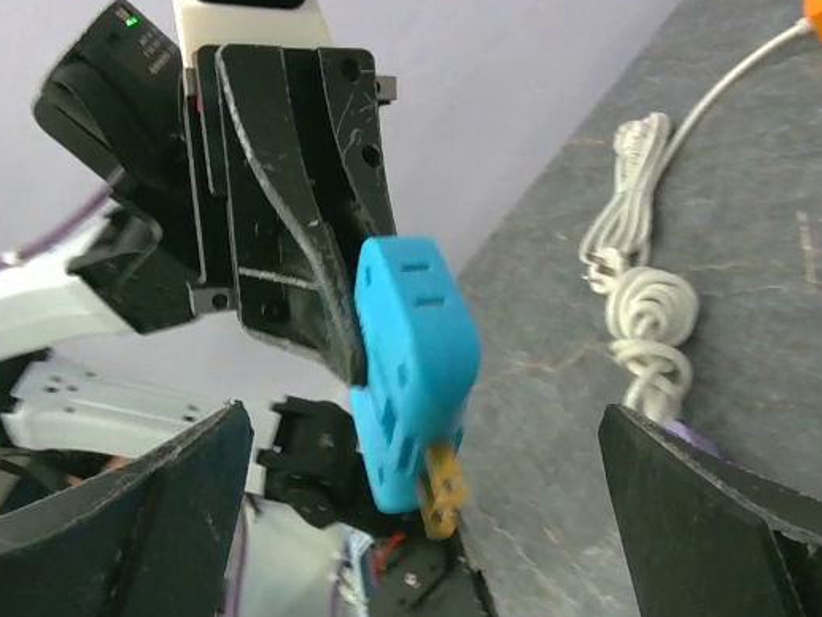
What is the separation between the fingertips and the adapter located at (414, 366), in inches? about 0.9in
